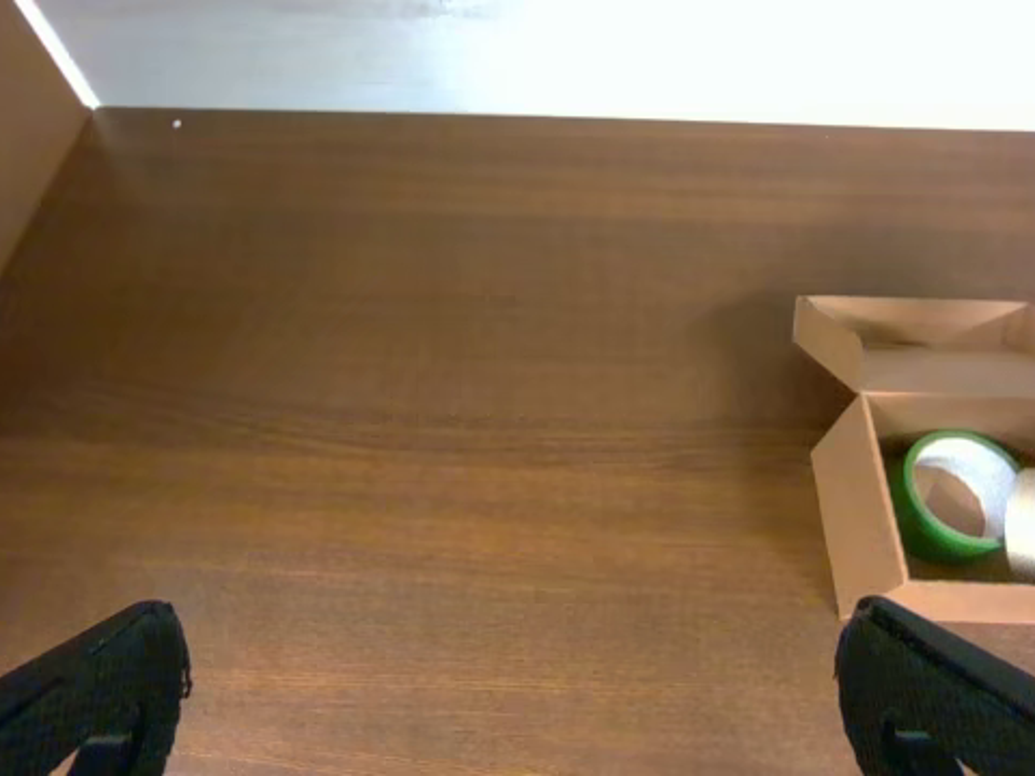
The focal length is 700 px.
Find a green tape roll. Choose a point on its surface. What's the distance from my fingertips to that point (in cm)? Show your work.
Where the fingertips would meet: at (520, 637), depth ≈ 9.5 cm
Green tape roll: at (962, 453), depth ≈ 52.2 cm
Ahead = object depth − fingertip depth = 52.2 − 9.5 = 42.7 cm
Right of the fingertips ≈ 32.8 cm
Down from the fingertips ≈ 1.4 cm
Distance = √(ahead² + right² + down²) = √(42.7² + 32.8² + 1.4²) = 53.9 cm
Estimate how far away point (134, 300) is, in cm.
65.9
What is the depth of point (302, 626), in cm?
50.7
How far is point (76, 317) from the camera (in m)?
0.649
